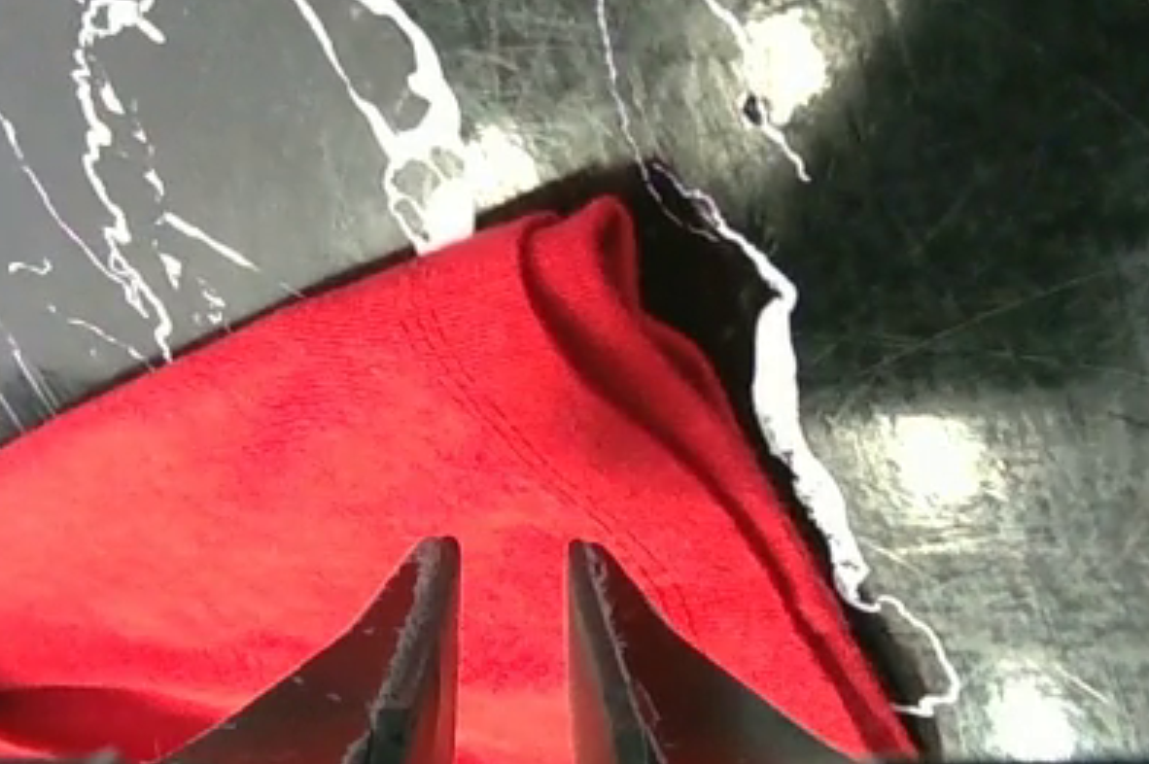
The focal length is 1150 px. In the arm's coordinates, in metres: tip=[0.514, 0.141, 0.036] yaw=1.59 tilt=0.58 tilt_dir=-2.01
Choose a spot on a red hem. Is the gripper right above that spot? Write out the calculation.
Red hem: pixel (587, 398)
Going straight down, the gripper lands at: (577, 483)
Offset right in the image ≈ 0.002 m
Offset up in the image ≈ 0.016 m
Image right, in the arm's axes = (cos(yaw), sin(yaw)) = (cos(1.59), sin(1.59)) = (-0.019, 1.000)
Image up, in the arm's axes = (-sin(yaw), cos(yaw)) = (-1.000, -0.019)
Move = offset right * image right + offset up * image up = 0.002 * (-0.019, 1.000) + 0.016 * (-1.000, -0.019) = (-0.016, 0.002) m
Target = tip + move = (0.514, 0.141) + (-0.016, 0.002) = (0.498, 0.143) m
Length of the move = sqrt((-0.016)^2 + 0.002^2) = 0.016 m
Lined up (within 0.02 m)? 0.016 < 0.02, so yes
